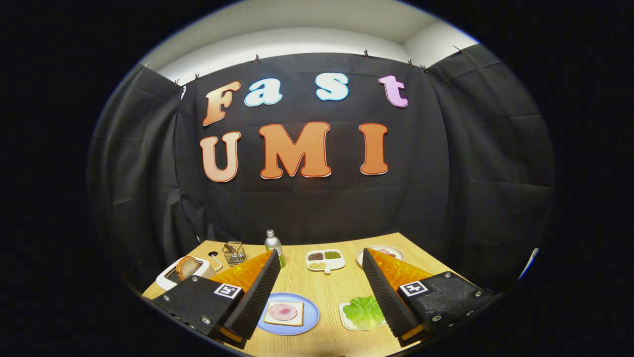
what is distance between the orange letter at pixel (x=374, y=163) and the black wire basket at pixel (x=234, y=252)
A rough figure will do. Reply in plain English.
Straight-line distance, the orange letter at pixel (x=374, y=163) to the black wire basket at pixel (x=234, y=252): 32 in.
